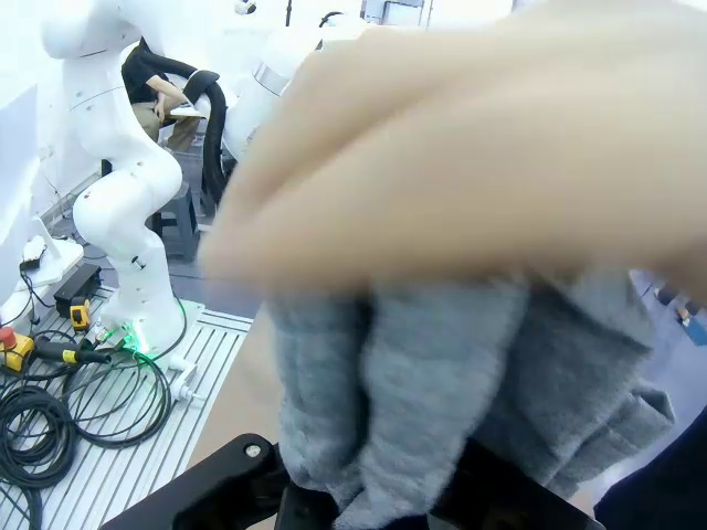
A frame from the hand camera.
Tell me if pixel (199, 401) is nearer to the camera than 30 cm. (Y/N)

N.

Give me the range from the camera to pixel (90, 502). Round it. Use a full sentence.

In this image, the depth of pixel (90, 502) is roughly 48 cm.

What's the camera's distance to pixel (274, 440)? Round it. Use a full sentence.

From the lens, pixel (274, 440) is about 52 cm away.

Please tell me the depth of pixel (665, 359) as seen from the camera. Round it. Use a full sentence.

Along the camera's viewing axis, pixel (665, 359) is 207 cm out.

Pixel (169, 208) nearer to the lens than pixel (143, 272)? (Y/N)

N.

